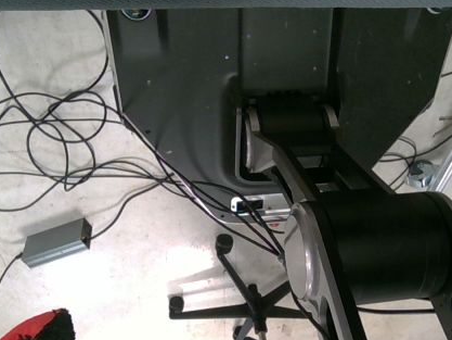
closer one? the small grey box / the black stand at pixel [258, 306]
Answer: the small grey box
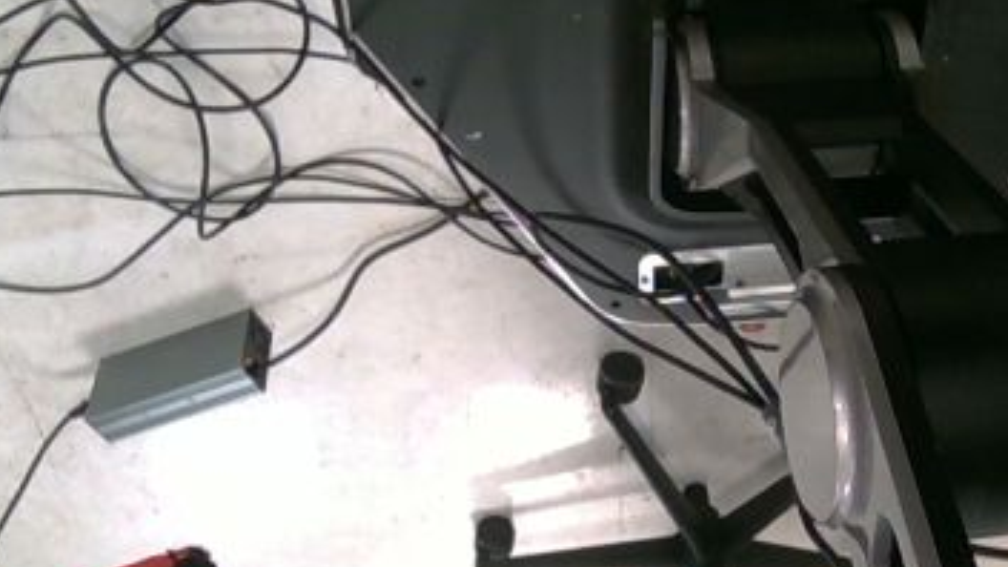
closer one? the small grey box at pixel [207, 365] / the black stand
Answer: the small grey box
